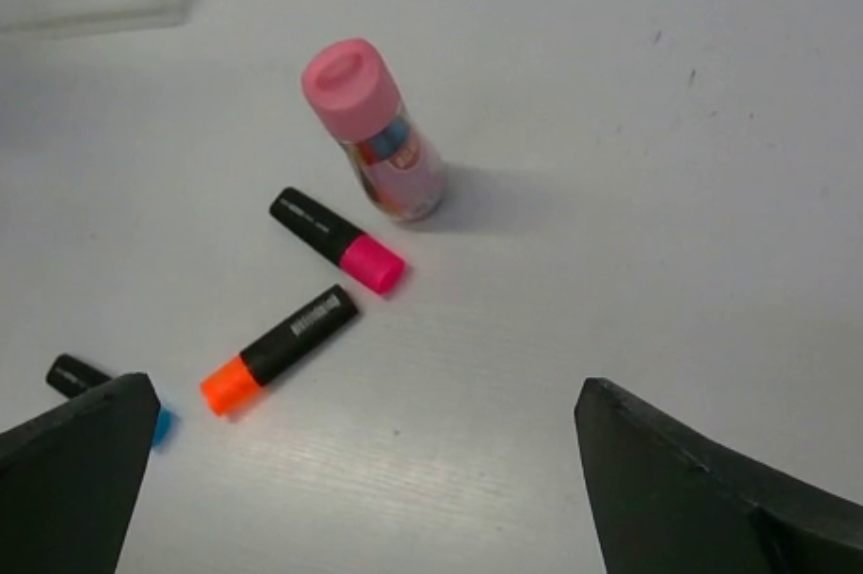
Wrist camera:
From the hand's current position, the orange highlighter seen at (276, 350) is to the left.
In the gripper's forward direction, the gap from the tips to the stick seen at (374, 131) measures 21.9 cm.
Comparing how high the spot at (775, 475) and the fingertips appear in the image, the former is lower.
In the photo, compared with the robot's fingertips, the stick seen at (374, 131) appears higher.
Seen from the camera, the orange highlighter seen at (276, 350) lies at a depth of 43.5 cm.
